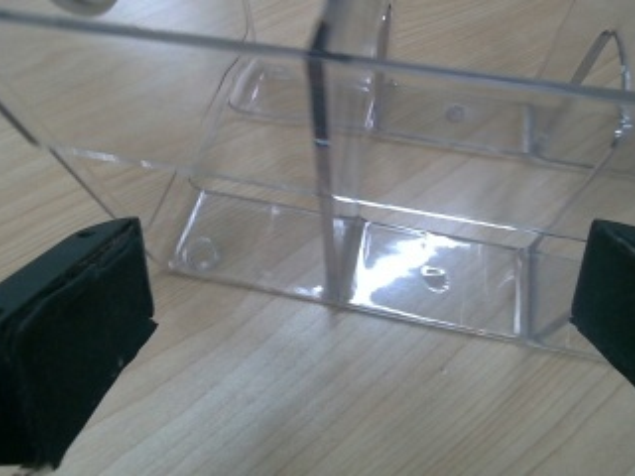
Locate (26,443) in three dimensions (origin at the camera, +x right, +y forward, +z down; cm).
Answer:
(-4.1, 6.2, 2.9)

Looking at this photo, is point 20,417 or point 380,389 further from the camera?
point 380,389

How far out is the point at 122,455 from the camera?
15.6 centimetres

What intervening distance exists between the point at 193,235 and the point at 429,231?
0.108 meters

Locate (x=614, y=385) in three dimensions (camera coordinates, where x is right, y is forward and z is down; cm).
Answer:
(11.2, 15.7, 5.6)

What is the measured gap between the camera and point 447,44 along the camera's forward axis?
0.842 ft

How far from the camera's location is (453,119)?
0.224 m

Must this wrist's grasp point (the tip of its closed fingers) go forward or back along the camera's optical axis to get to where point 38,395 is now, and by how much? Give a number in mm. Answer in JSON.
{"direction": "back", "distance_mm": 48}

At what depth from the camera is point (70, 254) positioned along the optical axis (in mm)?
75

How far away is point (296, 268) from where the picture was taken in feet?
0.619

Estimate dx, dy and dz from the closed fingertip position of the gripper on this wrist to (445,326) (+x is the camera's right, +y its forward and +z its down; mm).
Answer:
(37, 61, 34)

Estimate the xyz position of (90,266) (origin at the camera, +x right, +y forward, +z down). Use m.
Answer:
(-0.038, 0.074, 0.005)

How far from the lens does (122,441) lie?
0.159 metres

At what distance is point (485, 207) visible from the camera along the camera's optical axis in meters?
0.198

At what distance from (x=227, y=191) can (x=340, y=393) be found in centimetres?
10.8

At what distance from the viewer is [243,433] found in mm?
157

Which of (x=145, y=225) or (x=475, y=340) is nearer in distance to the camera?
(x=475, y=340)

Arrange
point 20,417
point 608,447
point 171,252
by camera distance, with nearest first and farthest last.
point 20,417
point 608,447
point 171,252

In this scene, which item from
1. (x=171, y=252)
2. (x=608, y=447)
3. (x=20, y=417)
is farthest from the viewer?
(x=171, y=252)

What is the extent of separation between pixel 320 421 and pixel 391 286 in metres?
0.061

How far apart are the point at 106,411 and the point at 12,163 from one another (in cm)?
14.4

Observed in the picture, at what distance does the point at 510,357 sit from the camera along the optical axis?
165 mm

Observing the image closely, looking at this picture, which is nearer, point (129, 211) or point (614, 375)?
point (614, 375)

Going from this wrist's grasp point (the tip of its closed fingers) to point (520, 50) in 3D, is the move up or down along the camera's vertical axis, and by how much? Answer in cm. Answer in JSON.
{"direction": "up", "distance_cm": 11.4}

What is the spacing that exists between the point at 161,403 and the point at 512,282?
14.9 centimetres

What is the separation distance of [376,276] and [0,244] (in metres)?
0.172

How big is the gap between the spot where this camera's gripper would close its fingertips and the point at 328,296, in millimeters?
75
